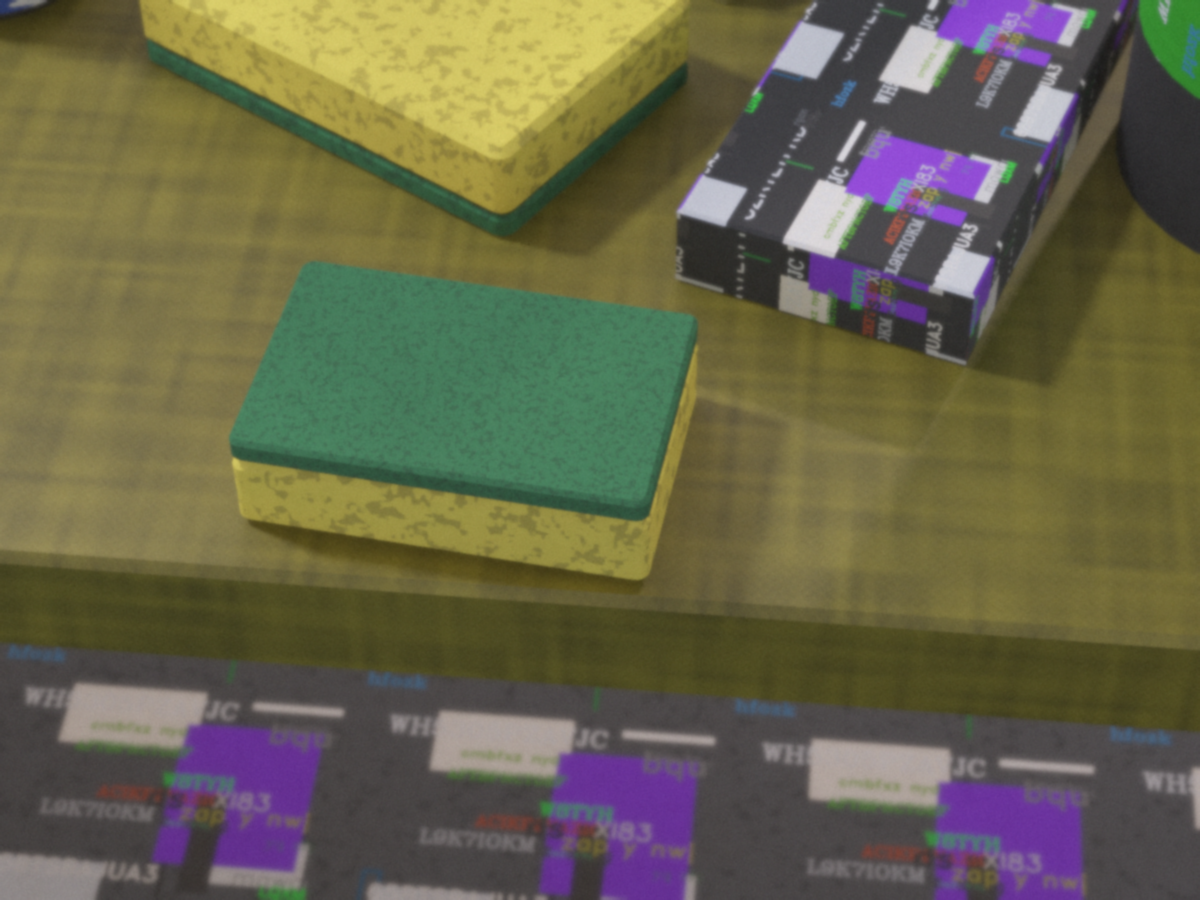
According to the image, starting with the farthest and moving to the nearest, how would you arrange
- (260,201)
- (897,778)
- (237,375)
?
(897,778) > (260,201) > (237,375)

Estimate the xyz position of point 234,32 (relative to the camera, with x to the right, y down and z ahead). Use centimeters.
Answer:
(-8.5, -9.7, 61.3)

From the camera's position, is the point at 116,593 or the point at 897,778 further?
the point at 897,778

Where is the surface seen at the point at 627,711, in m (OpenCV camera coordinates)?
(0.015, 0.140, 1.410)

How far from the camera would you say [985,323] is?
576 millimetres

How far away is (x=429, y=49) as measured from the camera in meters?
0.605

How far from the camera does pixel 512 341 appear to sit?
1.772 feet

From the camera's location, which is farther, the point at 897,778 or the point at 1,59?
the point at 897,778

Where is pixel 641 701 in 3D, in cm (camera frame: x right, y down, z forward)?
(2.2, 13.5, 141.5)

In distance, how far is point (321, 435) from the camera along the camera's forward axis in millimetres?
522

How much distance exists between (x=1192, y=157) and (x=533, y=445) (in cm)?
16.8

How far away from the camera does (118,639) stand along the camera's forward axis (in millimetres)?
549

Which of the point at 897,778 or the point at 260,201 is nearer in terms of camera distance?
the point at 260,201

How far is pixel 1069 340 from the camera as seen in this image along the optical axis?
574 mm

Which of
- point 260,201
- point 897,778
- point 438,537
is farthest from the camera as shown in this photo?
point 897,778

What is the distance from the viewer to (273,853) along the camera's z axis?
1349 mm

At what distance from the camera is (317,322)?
54.4cm

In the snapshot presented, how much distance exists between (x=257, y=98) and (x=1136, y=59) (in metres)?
0.205

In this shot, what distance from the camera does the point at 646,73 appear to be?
0.616m

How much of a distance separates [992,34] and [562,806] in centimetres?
81.2

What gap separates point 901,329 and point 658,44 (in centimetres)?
9.7

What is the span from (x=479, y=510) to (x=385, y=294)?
0.190ft

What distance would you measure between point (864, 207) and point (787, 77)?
0.047 metres
